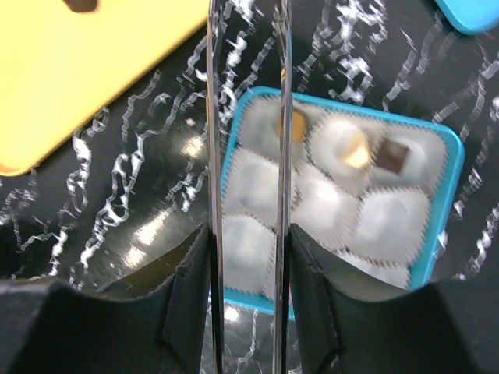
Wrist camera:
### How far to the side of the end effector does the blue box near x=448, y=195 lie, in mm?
right by 163

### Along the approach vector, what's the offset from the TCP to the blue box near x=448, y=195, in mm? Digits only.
75

